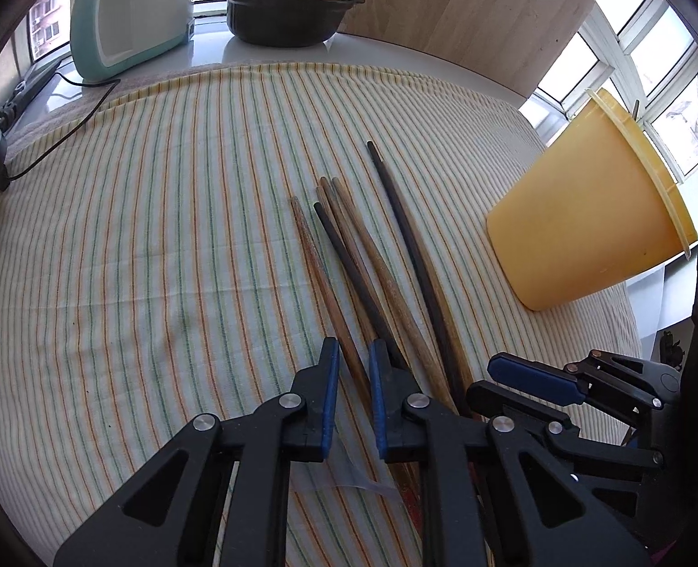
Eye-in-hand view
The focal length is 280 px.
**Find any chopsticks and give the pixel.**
(x=387, y=280)

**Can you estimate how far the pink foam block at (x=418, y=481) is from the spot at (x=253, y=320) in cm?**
No pink foam block visible.

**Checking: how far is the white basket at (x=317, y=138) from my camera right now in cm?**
White basket not found.

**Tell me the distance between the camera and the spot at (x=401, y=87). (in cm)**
Approximately 24.9 centimeters.

